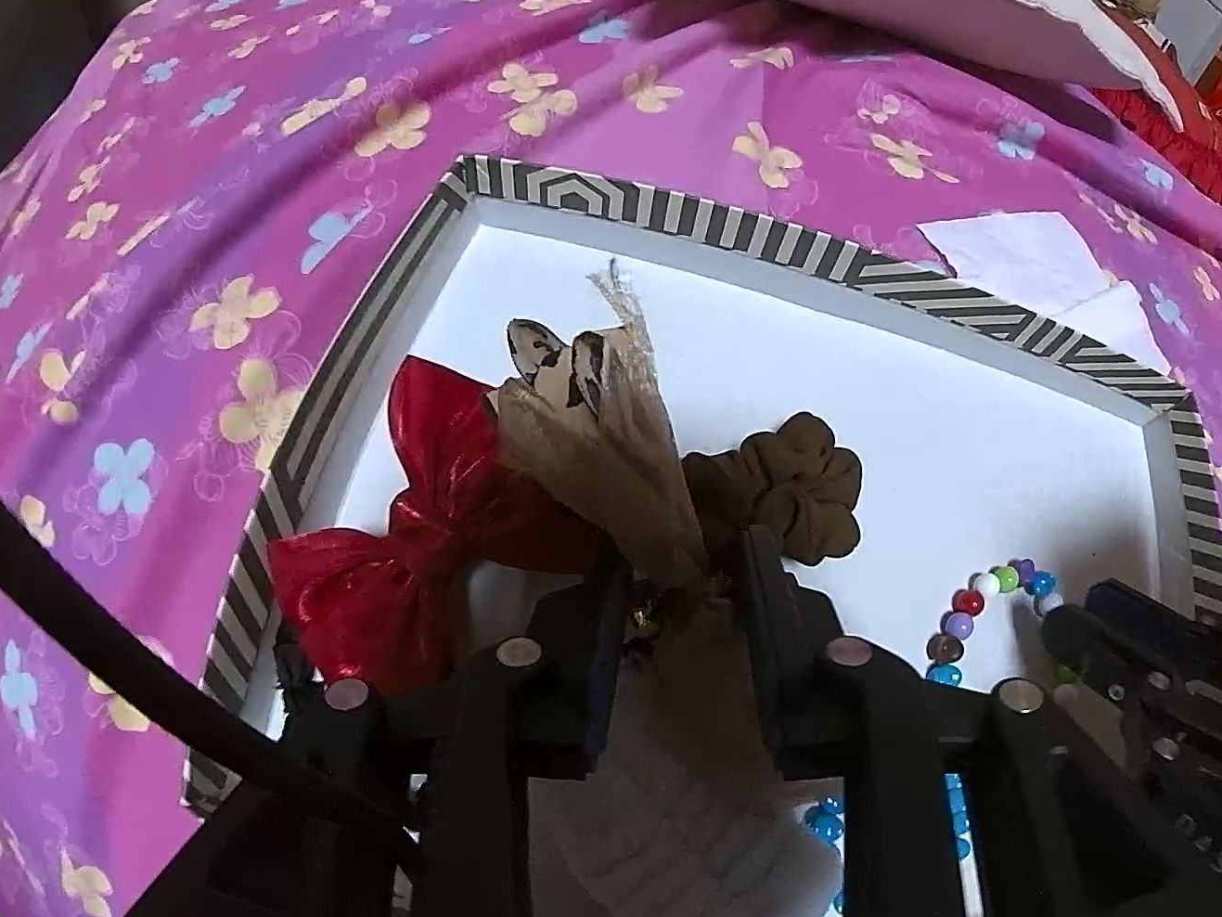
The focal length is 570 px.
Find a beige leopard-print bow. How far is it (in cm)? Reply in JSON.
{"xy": [594, 424], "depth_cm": 11.4}
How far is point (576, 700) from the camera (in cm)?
6.9
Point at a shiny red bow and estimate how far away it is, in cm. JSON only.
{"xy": [391, 564], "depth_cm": 12.1}
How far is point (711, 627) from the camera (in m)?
0.11
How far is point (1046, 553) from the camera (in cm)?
17.8
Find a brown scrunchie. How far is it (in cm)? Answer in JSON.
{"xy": [800, 489], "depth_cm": 15.6}
